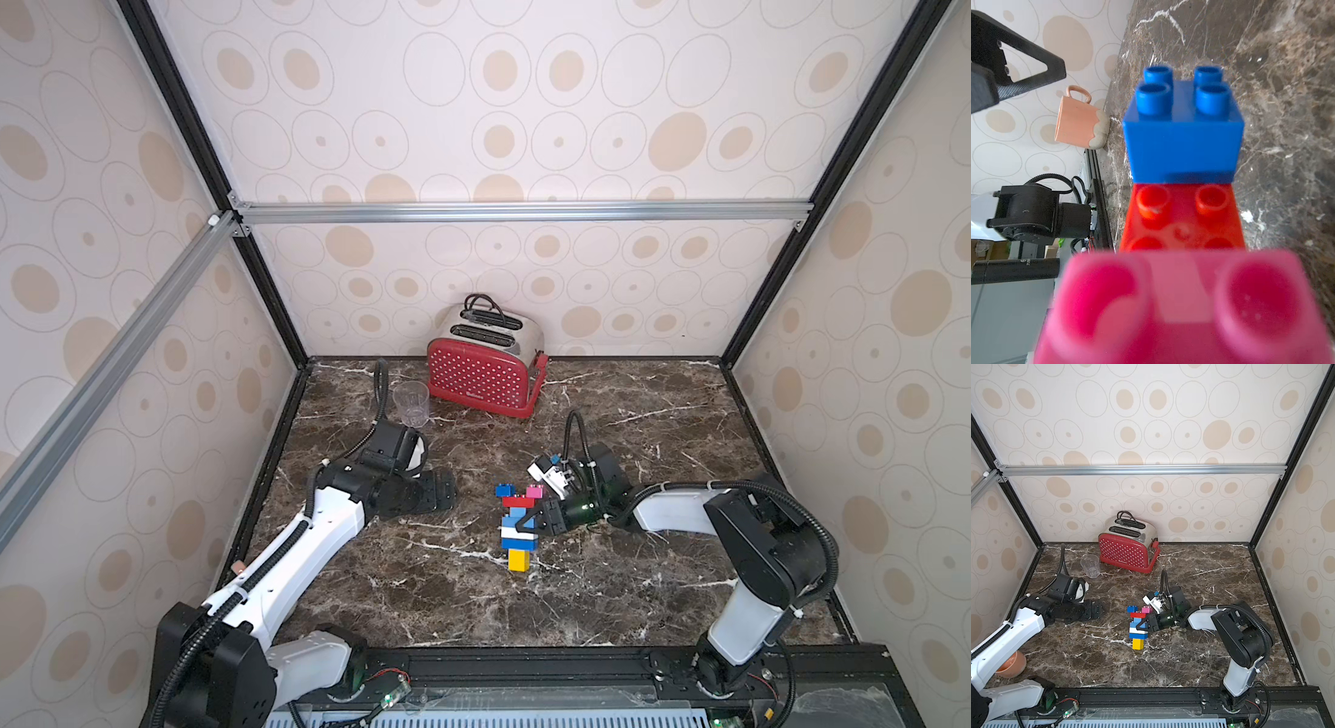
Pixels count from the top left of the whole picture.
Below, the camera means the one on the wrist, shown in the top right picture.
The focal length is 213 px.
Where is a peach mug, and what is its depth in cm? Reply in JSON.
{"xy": [1077, 121], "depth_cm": 42.1}
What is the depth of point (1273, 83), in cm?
14.1
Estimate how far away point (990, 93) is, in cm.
11.4
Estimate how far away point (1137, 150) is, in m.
0.058
